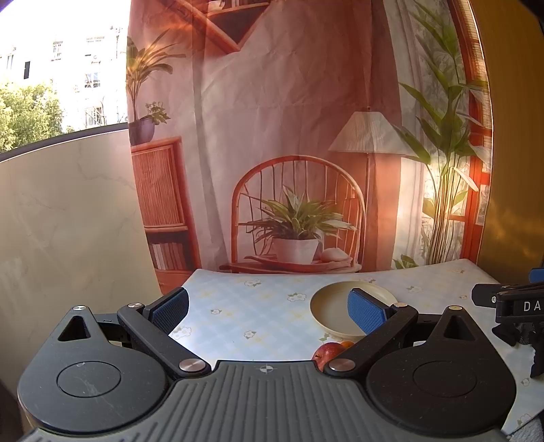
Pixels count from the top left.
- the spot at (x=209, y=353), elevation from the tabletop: 0.0 cm
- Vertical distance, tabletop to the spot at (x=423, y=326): 28.5 cm
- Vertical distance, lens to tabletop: 35.4 cm
